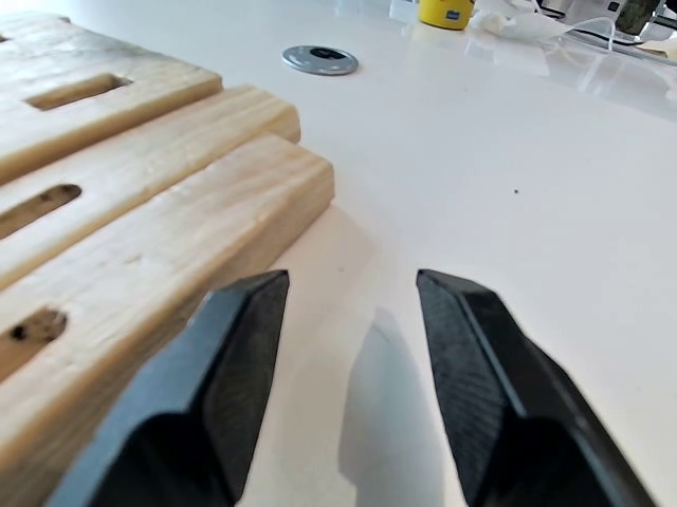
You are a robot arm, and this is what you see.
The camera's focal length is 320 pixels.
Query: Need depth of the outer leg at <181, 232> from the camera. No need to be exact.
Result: The outer leg at <181, 232> appears at a camera distance of 92 millimeters.
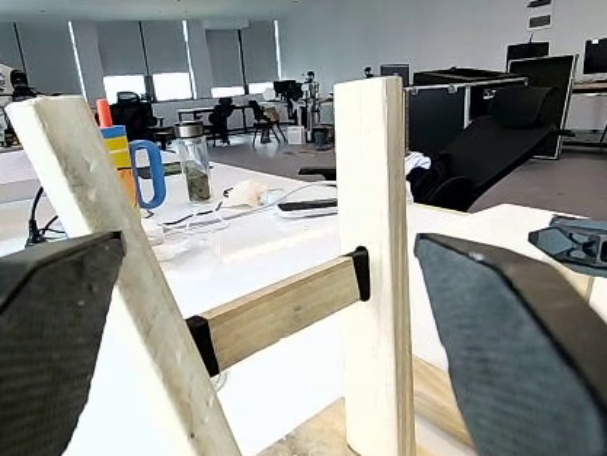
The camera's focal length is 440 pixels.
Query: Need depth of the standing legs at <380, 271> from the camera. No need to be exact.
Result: The standing legs at <380, 271> appears at a camera distance of 242 millimeters.
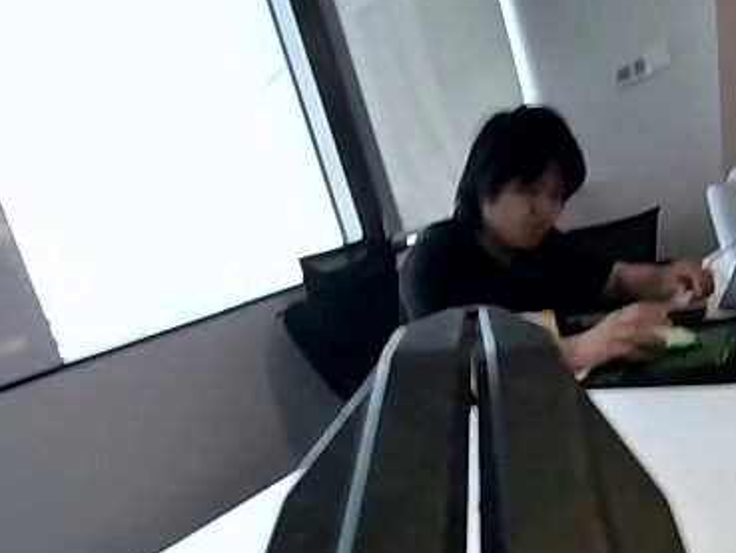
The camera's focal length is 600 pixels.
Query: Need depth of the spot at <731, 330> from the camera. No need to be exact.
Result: The spot at <731, 330> appears at a camera distance of 799 millimeters.
